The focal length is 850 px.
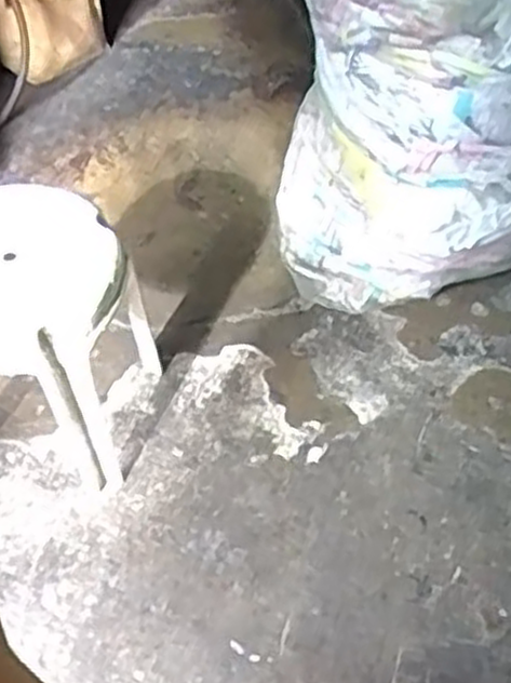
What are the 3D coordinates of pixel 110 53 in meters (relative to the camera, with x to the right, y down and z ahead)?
(-0.439, -0.874, 2.565)

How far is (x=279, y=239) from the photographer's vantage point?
2.01 metres

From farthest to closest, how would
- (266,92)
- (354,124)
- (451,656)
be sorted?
(266,92) > (354,124) > (451,656)

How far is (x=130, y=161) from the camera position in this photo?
2.22 m

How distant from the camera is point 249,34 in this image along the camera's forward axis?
8.648 feet

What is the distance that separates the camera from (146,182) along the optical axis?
219.7cm

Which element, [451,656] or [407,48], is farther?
[407,48]

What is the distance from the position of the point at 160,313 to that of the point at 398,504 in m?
0.65

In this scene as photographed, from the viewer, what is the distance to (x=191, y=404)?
5.623 feet

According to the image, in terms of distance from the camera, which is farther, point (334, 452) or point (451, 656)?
point (334, 452)

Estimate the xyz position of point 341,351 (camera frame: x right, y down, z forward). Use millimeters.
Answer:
(186, 22, 1816)

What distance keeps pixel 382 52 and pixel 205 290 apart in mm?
634

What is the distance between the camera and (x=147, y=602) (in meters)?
1.46

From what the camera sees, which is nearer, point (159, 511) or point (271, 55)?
point (159, 511)

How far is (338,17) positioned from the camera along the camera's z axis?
1.62 meters

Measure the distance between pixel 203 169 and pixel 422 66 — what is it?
782 millimetres

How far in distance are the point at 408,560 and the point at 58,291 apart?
2.497ft

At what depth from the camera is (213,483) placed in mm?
1607

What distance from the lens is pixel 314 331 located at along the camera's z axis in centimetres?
184.0

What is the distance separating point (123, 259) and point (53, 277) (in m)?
0.13

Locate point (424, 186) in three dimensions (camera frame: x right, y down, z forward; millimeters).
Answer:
(344, -316, 1705)

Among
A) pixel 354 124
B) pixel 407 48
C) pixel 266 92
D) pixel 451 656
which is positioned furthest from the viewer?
pixel 266 92

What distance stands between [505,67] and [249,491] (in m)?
0.91
